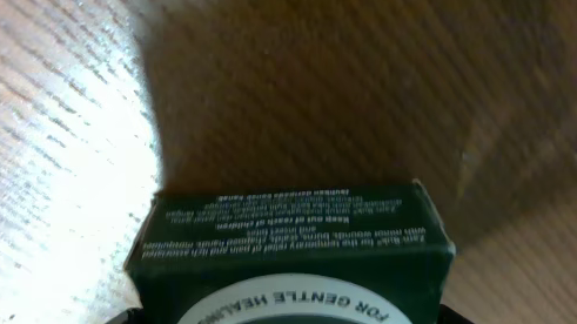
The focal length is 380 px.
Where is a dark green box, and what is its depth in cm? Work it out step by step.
Location: (288, 278)
Edges: (140, 294), (441, 291)
Apparent size = √((441 - 140)² + (294 - 291)²) = 301 px
True size ≈ 6.0 cm
Depth = focal length × true size / apparent size = 380 × 6.0 / 301 = 7.6 cm
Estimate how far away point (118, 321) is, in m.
0.083
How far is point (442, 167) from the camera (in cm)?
9.0
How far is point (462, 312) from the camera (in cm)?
11.8
